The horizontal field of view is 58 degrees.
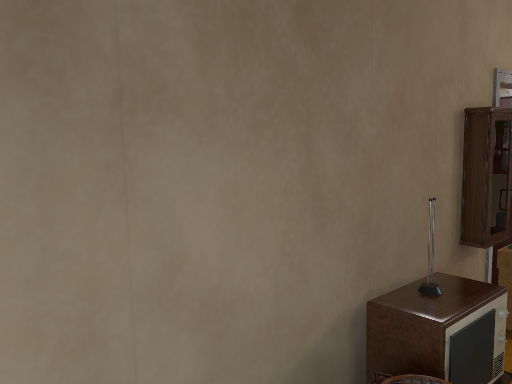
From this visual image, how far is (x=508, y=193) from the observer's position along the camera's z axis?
2490 mm

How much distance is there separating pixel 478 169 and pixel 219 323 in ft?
5.35

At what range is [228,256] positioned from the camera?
4.653 feet

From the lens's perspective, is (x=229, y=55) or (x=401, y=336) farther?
(x=401, y=336)

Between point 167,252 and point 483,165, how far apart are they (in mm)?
1764

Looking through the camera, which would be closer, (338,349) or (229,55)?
(229,55)

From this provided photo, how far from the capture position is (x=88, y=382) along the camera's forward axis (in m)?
1.15

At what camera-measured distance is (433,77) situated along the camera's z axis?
7.027ft

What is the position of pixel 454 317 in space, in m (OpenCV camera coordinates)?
(0.702, 0.444, 1.650)

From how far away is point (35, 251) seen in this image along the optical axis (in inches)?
41.15

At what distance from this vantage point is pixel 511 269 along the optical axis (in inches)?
149.41

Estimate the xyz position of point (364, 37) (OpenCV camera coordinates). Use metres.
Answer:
(0.413, -0.589, 1.776)

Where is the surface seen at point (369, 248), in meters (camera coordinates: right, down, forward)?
(0.465, 0.232, 1.912)

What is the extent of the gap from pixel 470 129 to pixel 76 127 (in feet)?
6.50

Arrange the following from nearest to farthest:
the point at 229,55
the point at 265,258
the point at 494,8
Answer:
the point at 229,55 → the point at 265,258 → the point at 494,8

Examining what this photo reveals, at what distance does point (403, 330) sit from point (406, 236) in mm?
515

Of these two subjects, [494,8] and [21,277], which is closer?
[21,277]

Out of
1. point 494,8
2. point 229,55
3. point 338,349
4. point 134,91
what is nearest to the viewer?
point 134,91

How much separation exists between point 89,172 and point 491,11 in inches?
92.06

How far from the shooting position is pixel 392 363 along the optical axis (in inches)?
69.18

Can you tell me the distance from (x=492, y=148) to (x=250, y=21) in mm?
1521

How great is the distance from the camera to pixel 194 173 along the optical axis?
131.2 cm

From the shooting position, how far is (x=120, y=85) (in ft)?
3.76
